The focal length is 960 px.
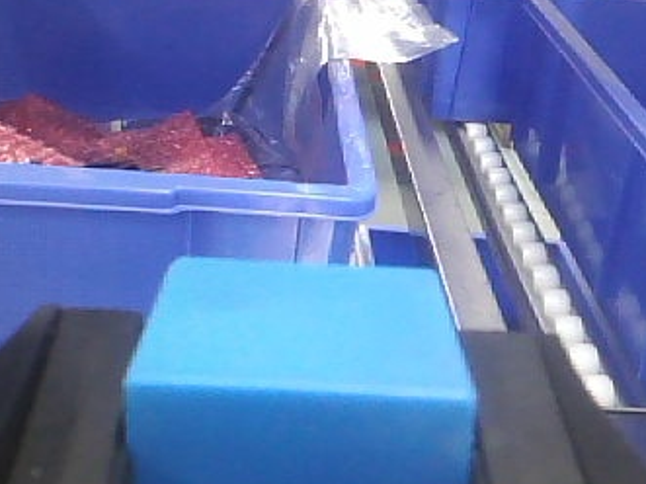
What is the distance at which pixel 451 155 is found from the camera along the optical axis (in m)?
1.06

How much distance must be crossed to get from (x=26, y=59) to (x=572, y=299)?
22.59 inches

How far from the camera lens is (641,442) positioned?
23.64 inches

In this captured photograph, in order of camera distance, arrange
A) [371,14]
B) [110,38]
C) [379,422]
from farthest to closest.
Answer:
[110,38], [371,14], [379,422]

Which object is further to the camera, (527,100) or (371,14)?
(527,100)

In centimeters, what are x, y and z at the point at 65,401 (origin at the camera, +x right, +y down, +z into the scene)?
(-2.6, 1.6, 9.7)

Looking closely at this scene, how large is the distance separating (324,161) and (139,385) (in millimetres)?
583

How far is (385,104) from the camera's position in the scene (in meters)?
1.04

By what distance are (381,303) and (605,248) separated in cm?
68.3

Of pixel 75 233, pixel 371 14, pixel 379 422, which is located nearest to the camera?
pixel 379 422

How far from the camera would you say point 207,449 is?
9.5cm

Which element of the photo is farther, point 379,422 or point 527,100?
point 527,100

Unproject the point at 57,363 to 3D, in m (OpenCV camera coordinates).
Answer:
(-0.028, 0.013, 0.103)

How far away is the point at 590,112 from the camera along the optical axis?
0.80 metres

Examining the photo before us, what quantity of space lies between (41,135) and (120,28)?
166 mm

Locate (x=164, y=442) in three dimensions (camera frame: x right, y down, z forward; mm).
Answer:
(-15, 19, 94)

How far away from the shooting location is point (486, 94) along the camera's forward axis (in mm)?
1049

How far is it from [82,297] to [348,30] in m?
0.33

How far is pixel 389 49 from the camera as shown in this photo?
0.76 metres

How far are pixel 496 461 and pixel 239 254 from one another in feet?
1.57

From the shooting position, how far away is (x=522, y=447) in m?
0.10

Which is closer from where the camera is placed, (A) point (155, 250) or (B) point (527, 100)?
(A) point (155, 250)

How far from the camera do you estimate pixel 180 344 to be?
97mm
